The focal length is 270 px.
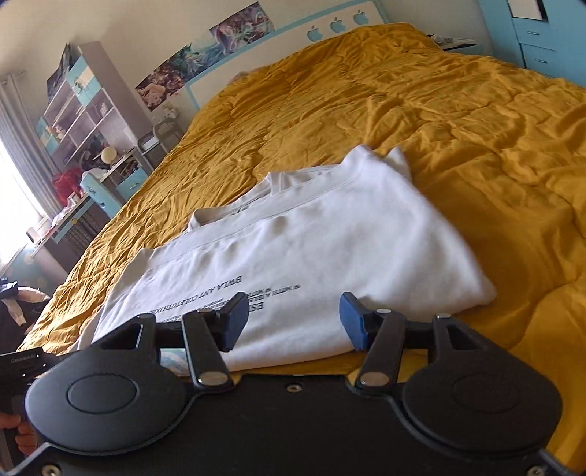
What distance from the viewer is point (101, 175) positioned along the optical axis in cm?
188.6

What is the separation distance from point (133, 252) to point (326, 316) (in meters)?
0.580

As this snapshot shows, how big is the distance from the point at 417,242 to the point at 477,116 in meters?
0.308

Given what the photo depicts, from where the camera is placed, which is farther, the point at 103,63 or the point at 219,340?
the point at 103,63

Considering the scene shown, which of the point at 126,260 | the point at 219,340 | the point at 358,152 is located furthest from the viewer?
the point at 126,260

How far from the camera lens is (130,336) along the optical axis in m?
0.075

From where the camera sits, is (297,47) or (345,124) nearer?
(345,124)

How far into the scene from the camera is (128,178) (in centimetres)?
189.8

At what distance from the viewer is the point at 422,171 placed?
0.866ft

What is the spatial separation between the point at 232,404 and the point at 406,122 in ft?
1.425

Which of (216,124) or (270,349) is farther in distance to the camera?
(216,124)

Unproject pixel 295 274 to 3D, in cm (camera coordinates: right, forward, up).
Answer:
(0.0, 21.0, -2.9)

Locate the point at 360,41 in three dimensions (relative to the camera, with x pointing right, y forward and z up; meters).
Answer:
(0.377, 1.242, 1.125)

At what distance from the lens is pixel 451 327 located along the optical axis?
0.077 m

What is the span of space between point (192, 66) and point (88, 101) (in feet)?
3.108

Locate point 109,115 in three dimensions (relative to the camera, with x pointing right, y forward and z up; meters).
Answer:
(-1.594, 1.777, 1.048)

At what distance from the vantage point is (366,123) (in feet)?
1.597

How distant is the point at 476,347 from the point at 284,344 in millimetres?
115

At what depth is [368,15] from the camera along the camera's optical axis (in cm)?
131.6

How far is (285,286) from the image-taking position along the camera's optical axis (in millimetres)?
203

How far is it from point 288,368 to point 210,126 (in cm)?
155.8

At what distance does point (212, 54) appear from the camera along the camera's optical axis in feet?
5.357

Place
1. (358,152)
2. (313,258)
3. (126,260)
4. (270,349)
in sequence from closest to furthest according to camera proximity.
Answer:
(270,349) → (313,258) → (358,152) → (126,260)
